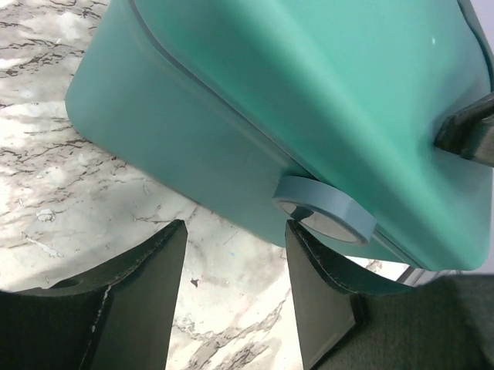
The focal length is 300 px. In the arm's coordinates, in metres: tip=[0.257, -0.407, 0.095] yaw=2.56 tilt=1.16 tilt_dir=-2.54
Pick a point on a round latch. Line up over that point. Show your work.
Round latch: at (319, 206)
Where the gripper would land: (165, 228)
Error right in the picture: about 0.001 m
Error up in the picture: about 0.007 m
Picture right, in the arm's axes = (cos(yaw), sin(yaw)) = (cos(2.56), sin(2.56)) = (-0.836, 0.549)
Picture up, in the arm's axes = (-sin(yaw), cos(yaw)) = (-0.549, -0.836)
Move = error right * picture right + error up * picture up = 0.001 * (-0.836, 0.549) + 0.007 * (-0.549, -0.836) = (-0.005, -0.005) m
Target = tip + move = (0.257, -0.407) + (-0.005, -0.005) = (0.252, -0.412) m
Length of the move = sqrt((-0.005)^2 + (-0.005)^2) = 0.007 m
Lined up already (within 0.02 m)? 0.007 < 0.02, so yes
